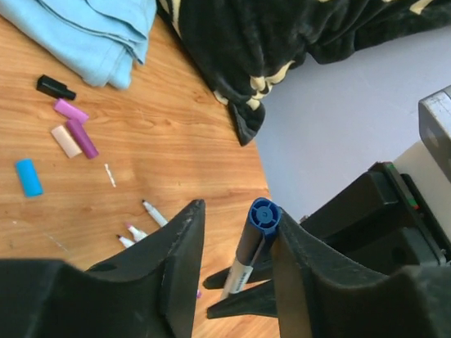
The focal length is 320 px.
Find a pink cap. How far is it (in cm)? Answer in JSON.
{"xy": [63, 107], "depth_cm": 30.3}
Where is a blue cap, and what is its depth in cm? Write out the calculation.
Position in the image: (26, 173)
Opposite edges: (22, 159), (35, 195)
Span in the image = √((35 − 22)² + (195 − 159)²) = 38 px
Actual span ≈ 3.1 cm
Distance from the camera = focal length × actual span ÷ span in the image = 320 × 3.1 ÷ 38 = 26.1 cm
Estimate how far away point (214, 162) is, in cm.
51.4
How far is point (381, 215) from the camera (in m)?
0.17
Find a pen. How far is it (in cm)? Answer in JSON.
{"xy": [259, 232], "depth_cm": 11.5}
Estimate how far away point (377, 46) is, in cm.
60.0
